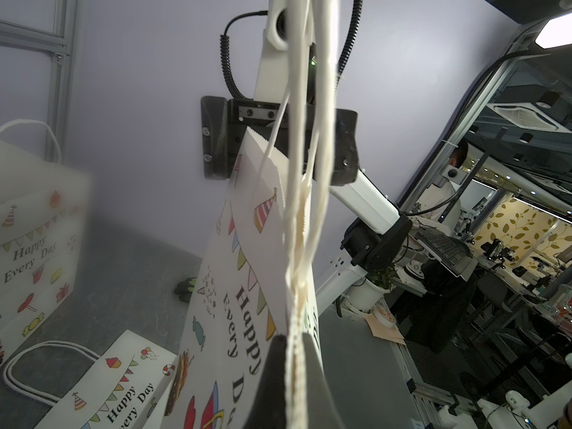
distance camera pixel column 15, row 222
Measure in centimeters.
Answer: About 32.0 centimeters from the camera.
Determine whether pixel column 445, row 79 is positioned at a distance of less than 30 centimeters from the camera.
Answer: No
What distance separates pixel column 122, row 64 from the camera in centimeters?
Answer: 62.2 centimeters, roughly.
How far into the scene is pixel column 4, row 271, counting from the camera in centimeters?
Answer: About 32.4 centimeters from the camera.
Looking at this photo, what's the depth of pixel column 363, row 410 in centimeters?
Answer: About 61.5 centimeters.
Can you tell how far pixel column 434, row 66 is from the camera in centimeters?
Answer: It's about 62.8 centimeters away.
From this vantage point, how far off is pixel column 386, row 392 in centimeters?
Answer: 69.6 centimeters from the camera.
